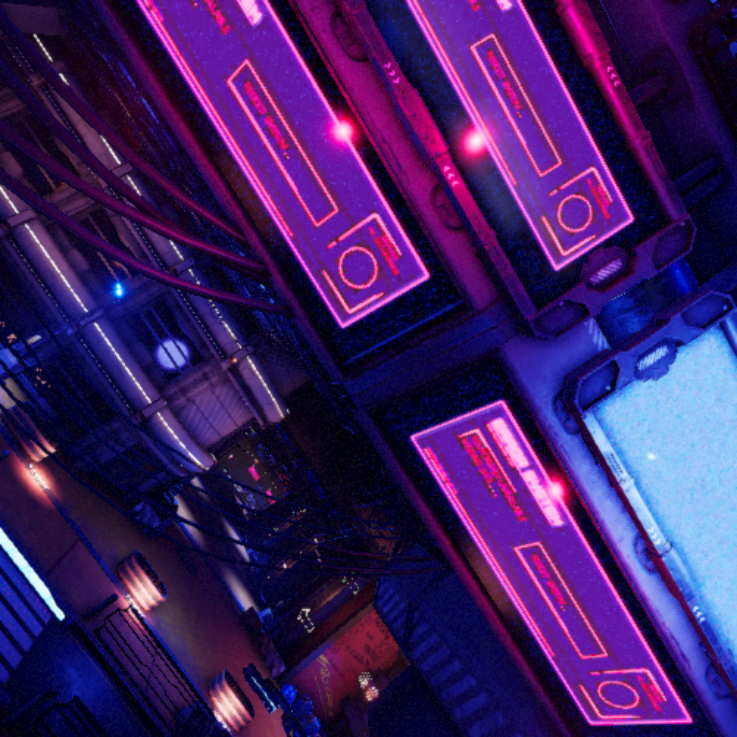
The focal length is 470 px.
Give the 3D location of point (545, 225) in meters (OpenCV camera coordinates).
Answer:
(1.36, -1.11, 3.66)

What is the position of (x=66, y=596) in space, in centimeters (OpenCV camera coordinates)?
(-925, 696, 1433)

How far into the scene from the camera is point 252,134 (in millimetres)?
4023

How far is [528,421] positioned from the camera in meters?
4.13

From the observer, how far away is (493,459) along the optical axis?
4.40 metres

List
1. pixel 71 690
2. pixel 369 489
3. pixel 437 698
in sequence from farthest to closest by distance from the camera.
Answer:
pixel 369 489
pixel 71 690
pixel 437 698

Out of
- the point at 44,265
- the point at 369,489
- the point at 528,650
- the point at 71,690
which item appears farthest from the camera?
the point at 369,489

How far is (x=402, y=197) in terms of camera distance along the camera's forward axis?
3786 mm

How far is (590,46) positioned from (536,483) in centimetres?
354

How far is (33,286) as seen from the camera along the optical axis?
20.7 m

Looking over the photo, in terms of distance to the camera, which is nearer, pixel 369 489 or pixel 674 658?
pixel 674 658

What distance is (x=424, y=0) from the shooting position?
133 inches

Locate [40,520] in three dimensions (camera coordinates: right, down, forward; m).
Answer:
(-10.97, 5.04, 15.54)

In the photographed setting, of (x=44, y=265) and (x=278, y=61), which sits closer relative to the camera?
(x=278, y=61)

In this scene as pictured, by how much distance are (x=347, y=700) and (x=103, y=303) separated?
2797cm

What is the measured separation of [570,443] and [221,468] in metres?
74.3

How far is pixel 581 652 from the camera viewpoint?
4.87 m

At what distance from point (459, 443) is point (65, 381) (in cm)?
2224

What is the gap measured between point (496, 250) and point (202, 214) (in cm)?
277

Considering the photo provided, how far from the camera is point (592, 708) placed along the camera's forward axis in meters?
5.10

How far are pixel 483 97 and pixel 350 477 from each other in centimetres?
2829

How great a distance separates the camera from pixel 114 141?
13.8 feet

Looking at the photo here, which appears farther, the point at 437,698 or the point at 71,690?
the point at 71,690
